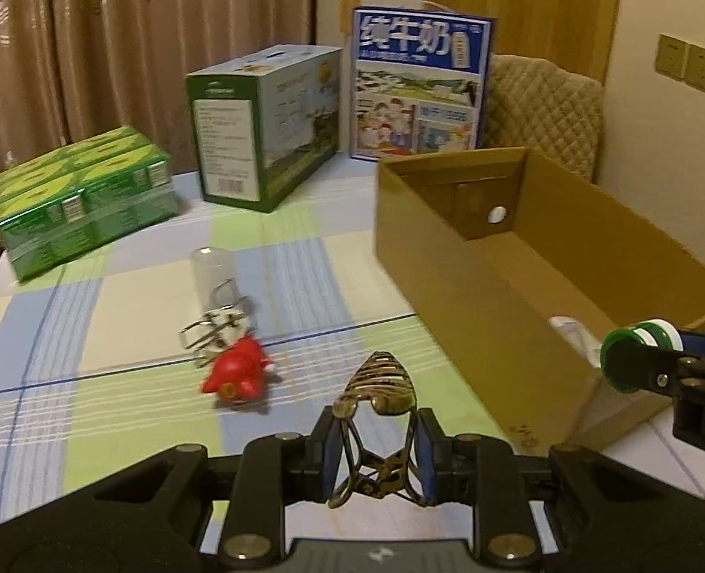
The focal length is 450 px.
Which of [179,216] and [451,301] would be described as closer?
[451,301]

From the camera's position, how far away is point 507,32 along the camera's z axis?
77.1 cm

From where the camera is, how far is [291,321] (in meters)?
0.470

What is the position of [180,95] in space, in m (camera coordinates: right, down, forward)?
(-0.592, -0.652, 1.374)

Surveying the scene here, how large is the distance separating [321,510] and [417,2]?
0.826m

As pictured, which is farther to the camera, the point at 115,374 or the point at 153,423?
the point at 115,374

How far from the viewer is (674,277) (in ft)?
1.199

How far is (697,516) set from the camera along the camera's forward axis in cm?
5.2

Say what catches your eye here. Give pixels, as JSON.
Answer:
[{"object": "bent wire metal puzzle", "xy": [214, 328]}, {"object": "clear plastic cup", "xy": [209, 273]}]

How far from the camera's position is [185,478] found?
0.264 ft

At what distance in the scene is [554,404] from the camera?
27.8 centimetres

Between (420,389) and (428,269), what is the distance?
4.39 inches

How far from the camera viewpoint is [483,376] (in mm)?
365

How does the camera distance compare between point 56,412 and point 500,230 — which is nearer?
point 56,412

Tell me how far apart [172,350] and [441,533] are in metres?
0.308

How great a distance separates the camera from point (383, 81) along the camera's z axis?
0.705m

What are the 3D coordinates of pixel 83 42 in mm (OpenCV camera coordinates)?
(-879, -791, 1118)

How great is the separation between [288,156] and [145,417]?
43.8 cm
